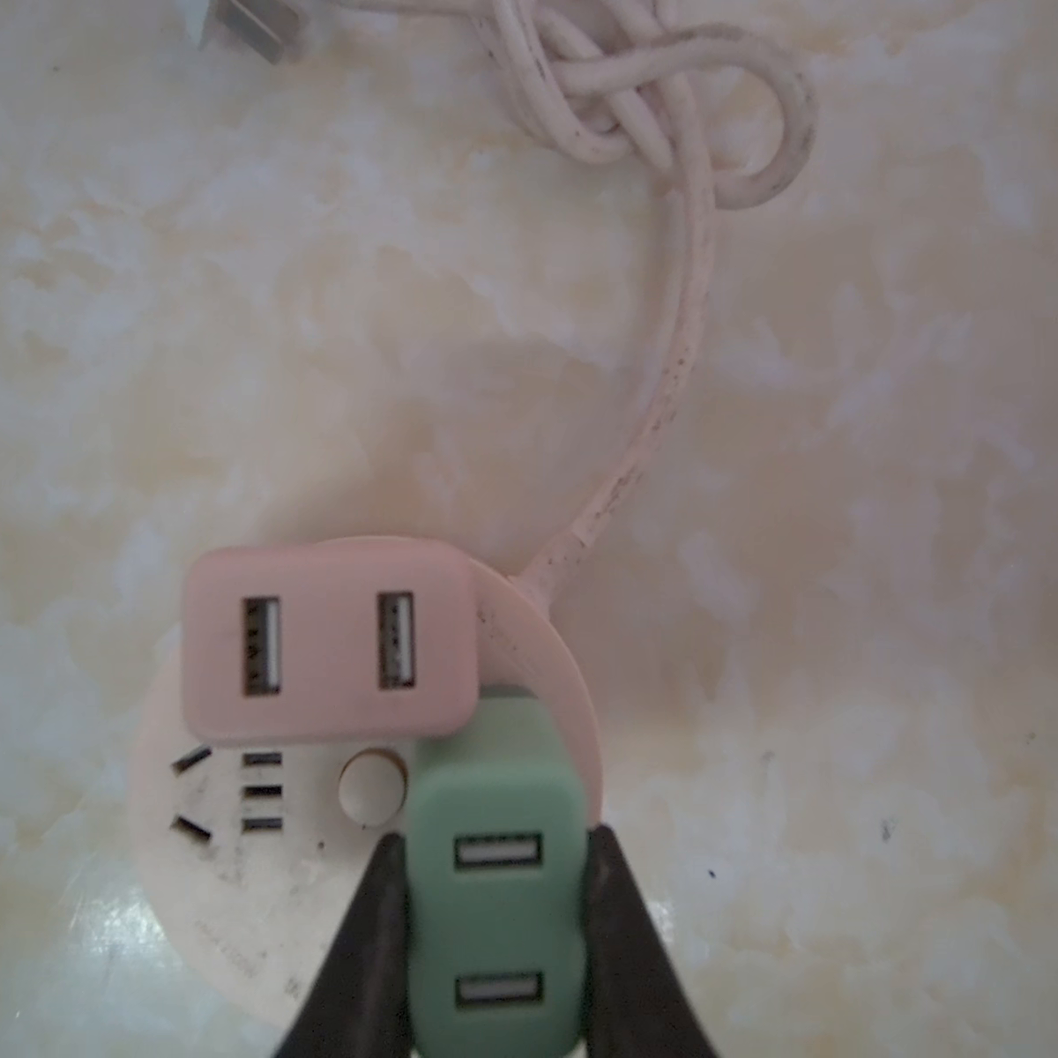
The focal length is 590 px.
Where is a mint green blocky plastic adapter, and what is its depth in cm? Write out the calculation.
Location: (498, 817)
Opposite edges: (406, 873), (583, 873)
Size in the image = 583 − 406 = 177 px
Physical size ≈ 2.2 cm
Depth = focal length × physical size / size in the image = 590 × 2.2 / 177 = 7.3 cm
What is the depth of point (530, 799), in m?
0.075
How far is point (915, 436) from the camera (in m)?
0.167
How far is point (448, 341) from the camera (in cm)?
15.9
